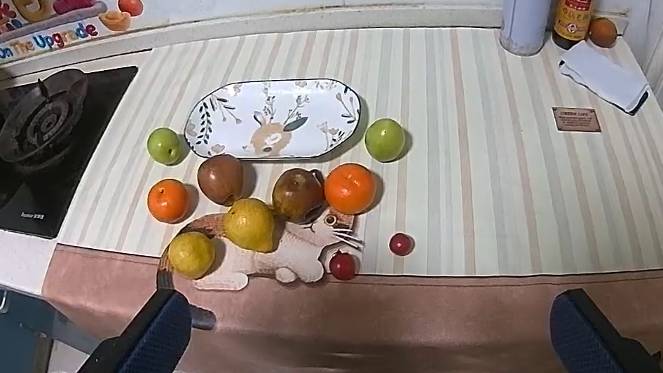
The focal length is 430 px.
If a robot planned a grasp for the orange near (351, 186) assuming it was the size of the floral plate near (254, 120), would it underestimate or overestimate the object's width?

overestimate

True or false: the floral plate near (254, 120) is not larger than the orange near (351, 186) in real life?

false

